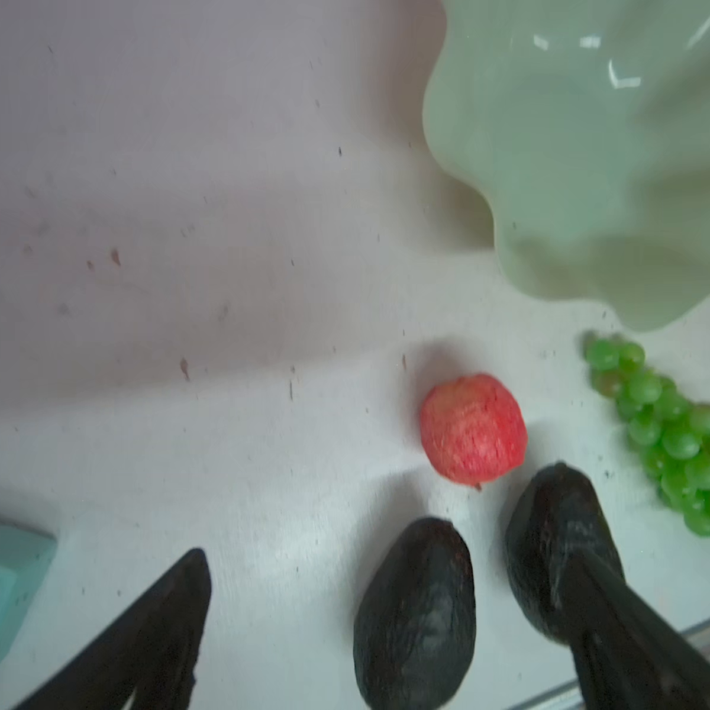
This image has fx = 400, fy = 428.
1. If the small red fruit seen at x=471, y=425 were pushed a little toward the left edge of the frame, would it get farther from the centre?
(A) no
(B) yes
A
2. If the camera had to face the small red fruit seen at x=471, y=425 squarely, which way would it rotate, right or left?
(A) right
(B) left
A
